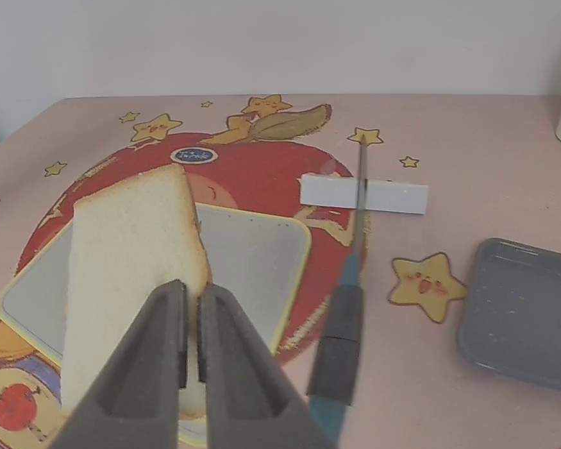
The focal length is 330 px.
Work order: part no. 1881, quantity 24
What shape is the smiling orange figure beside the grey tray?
A five-pointed star
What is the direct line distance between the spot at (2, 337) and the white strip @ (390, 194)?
I'd say 37.0 centimeters.
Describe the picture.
A gripper holds a slice of bread over a pale board with a yellow edge, with a knife, a white block and a grey tray nearby.
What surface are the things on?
They are on a pinkish tabletop decorated with cartoon pictures.
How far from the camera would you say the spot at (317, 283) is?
It's about 27.2 centimeters away.
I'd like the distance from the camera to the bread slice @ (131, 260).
I'd say 10.2 centimeters.
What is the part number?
1881
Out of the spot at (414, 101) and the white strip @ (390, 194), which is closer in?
The closer one is the white strip @ (390, 194).
